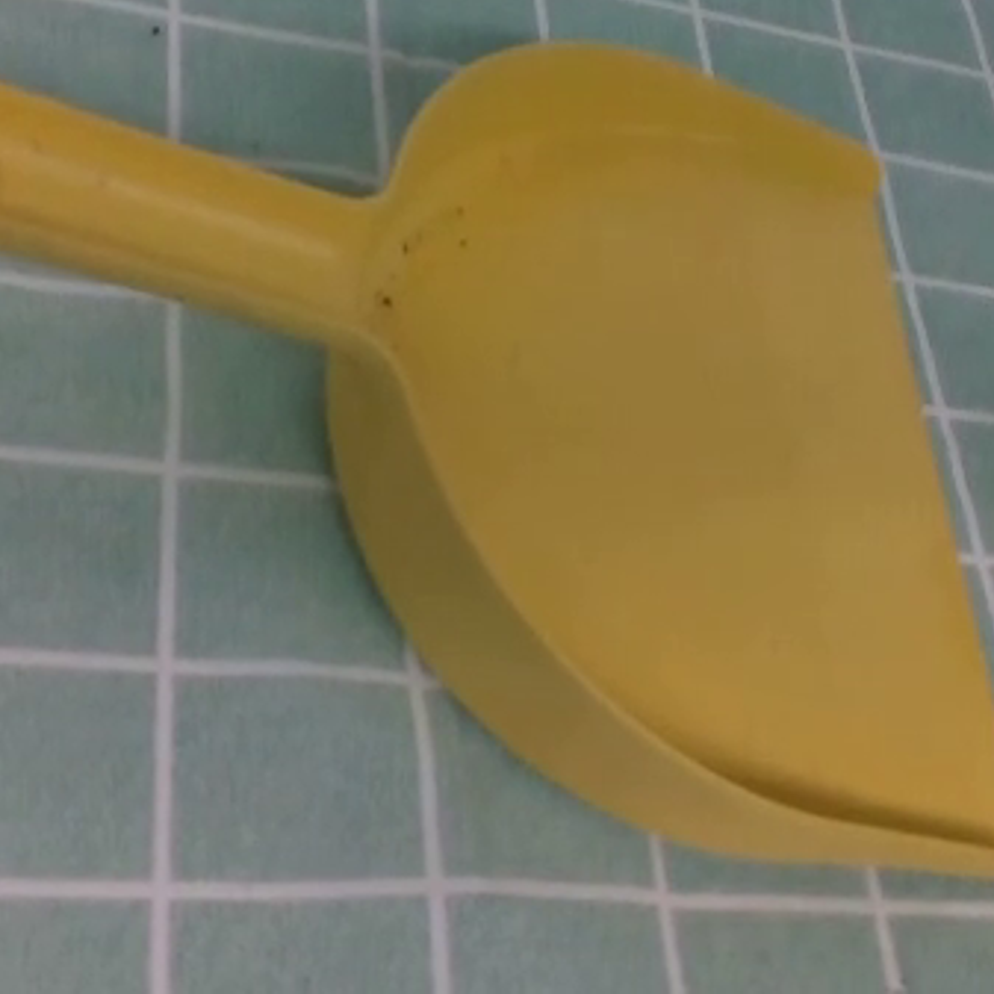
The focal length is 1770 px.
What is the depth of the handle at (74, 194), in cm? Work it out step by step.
True span ≈ 2.6 cm
Endpoints: (52, 261), (100, 118)
Span in the image = √((100 − 52)² + (261 − 118)²) = 151 px
Depth = focal length × true span / span in the image = 1770 × 2.6 / 151 = 30.5 cm
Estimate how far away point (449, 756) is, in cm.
34.0
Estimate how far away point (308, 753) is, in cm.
33.0
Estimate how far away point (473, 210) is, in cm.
41.4
